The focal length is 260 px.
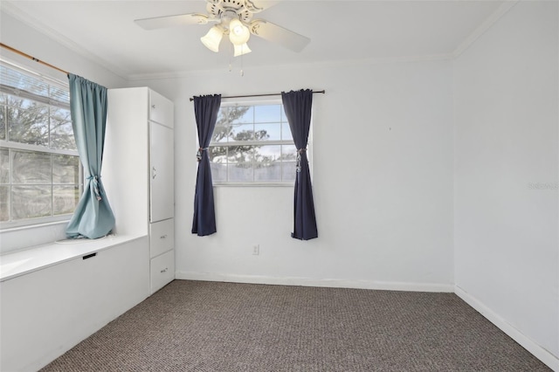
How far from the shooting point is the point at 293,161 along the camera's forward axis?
10.2 ft

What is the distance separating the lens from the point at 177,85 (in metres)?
3.25

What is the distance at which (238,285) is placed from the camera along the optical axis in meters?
3.02

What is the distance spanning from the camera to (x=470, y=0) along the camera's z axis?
6.46 feet

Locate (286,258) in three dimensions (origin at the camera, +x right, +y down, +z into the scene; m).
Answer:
(0.08, 0.86, 3.07)

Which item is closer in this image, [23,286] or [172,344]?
[23,286]

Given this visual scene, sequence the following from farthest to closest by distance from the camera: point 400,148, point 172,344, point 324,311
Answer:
point 400,148, point 324,311, point 172,344

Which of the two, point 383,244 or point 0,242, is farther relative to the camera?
point 383,244

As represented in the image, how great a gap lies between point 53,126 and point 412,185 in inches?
146

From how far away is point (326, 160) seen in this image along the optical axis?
2.99m

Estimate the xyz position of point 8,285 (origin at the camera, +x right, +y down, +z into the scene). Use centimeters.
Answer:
(-160, 59, 153)

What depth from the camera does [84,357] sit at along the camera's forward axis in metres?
1.79

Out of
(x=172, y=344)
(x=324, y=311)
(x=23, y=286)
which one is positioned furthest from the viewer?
(x=324, y=311)

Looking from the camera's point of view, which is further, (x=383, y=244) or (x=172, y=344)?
(x=383, y=244)

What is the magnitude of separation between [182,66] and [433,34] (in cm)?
266

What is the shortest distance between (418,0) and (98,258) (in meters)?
3.24

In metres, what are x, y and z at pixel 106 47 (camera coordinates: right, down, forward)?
(-1.74, -1.39, 2.61)

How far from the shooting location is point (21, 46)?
212 centimetres

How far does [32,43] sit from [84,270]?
197cm

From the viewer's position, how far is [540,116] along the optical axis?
1.77 metres

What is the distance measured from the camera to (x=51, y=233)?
238cm

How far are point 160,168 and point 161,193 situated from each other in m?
0.29

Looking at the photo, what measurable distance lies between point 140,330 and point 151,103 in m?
2.18
